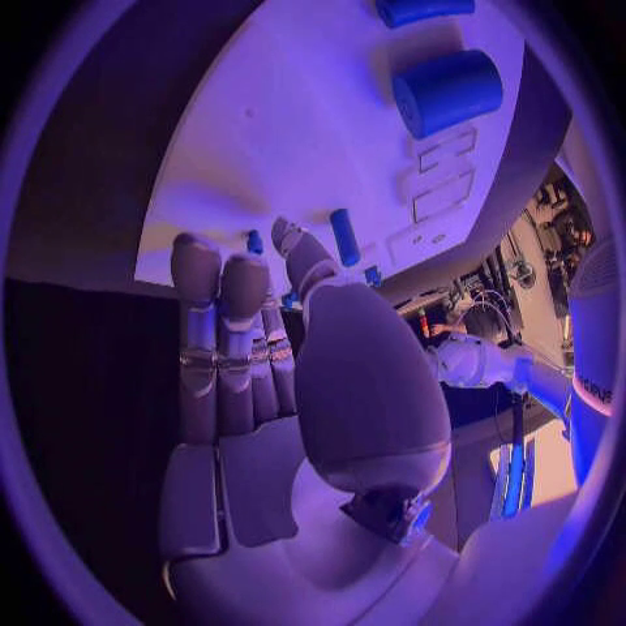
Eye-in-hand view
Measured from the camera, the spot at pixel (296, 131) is 8.0 cm away.
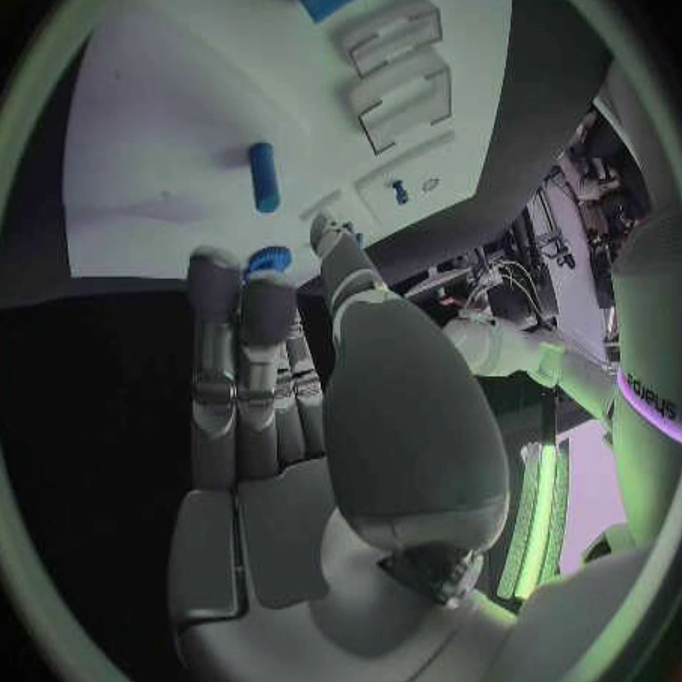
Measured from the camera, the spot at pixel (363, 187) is 19.1 cm away.
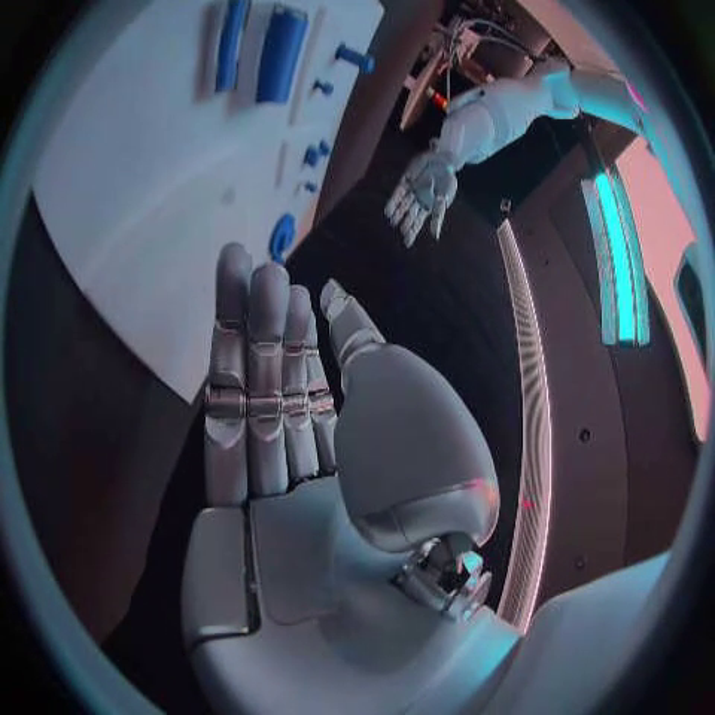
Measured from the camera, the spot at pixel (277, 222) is 26.2 cm away.
